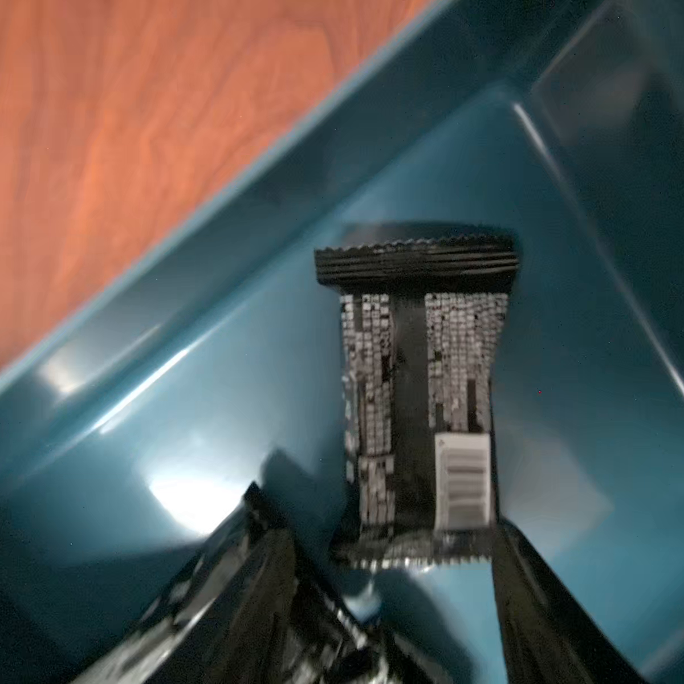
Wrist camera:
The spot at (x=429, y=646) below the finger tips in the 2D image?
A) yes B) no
A
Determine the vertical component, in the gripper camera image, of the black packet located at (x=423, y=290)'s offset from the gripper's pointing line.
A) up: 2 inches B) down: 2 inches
A
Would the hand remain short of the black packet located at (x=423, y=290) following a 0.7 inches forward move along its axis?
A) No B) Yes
B
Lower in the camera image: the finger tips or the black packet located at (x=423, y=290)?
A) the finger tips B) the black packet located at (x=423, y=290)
A
